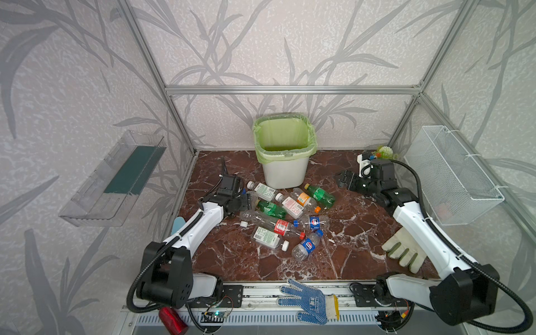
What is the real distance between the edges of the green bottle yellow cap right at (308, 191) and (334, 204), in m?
0.137
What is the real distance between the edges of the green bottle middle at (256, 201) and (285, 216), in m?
0.160
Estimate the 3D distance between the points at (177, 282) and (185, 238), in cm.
8.7
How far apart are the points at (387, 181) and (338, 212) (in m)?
0.416
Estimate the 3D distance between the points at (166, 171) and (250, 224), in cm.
49.9
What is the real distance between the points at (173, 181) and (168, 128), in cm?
27.1
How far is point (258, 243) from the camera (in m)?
0.870
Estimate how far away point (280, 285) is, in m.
0.781
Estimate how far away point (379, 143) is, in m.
1.268
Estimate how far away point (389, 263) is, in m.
0.834
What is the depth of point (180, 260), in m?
0.418
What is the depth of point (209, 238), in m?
0.900
